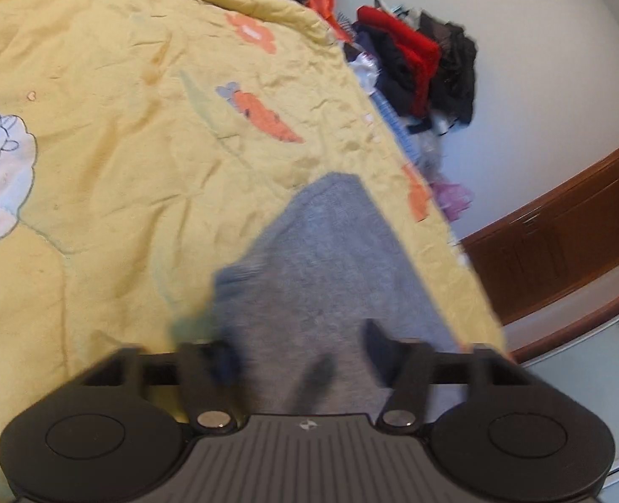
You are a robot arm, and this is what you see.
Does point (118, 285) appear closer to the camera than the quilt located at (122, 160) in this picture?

Yes

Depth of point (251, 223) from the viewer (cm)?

About 18.9 centimetres

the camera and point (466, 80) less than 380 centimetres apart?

Yes

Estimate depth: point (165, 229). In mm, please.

About 138 millimetres

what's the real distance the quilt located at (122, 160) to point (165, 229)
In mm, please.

About 42 millimetres

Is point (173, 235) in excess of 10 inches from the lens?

No

